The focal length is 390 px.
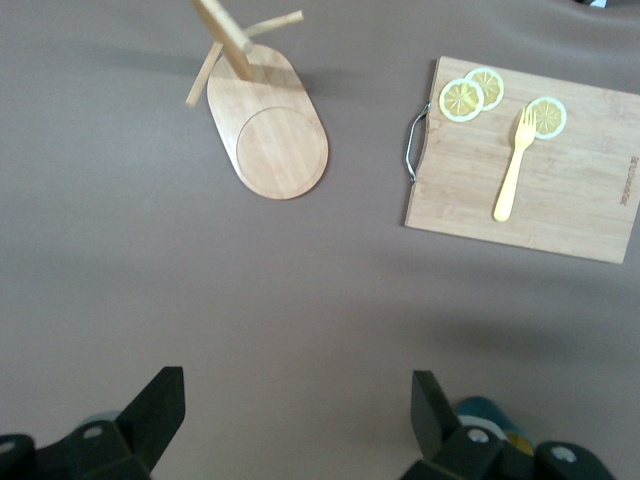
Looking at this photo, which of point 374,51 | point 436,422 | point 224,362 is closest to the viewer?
point 436,422

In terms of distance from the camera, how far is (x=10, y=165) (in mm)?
556

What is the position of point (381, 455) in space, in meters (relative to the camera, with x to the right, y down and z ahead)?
(0.093, 0.337, 0.614)

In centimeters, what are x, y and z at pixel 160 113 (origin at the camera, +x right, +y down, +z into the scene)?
(-23.3, -18.7, 55.2)

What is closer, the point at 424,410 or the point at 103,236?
the point at 424,410

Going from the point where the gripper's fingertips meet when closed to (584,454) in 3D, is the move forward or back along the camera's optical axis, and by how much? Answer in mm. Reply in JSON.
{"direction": "back", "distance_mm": 69}

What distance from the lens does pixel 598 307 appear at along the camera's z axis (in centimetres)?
59.2

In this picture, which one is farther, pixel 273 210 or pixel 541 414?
pixel 541 414

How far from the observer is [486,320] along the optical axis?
0.592m

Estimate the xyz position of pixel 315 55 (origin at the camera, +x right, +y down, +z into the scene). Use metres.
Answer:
(-0.011, -0.267, 0.546)

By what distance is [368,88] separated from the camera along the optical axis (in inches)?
21.72

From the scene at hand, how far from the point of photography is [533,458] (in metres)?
0.101

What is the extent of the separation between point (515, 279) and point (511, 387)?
17.3 centimetres

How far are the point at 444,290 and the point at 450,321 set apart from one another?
0.163ft

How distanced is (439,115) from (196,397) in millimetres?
554

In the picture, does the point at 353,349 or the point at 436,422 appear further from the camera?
the point at 353,349

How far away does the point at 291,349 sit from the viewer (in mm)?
592

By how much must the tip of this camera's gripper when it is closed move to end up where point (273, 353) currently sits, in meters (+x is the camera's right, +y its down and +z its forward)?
(-0.066, 0.105, 0.429)

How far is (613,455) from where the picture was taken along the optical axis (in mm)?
620

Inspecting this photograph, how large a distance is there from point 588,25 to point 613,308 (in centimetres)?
41.7

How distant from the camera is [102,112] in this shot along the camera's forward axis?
0.550m

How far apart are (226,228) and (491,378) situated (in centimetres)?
46.9

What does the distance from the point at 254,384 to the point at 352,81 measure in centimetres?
47.5

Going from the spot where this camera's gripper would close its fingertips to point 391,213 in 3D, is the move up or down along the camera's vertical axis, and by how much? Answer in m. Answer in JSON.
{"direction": "up", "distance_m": 0.108}

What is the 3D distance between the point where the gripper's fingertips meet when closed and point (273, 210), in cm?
42.5

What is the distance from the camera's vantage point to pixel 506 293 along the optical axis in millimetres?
588

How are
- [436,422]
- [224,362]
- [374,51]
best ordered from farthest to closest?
[224,362]
[374,51]
[436,422]
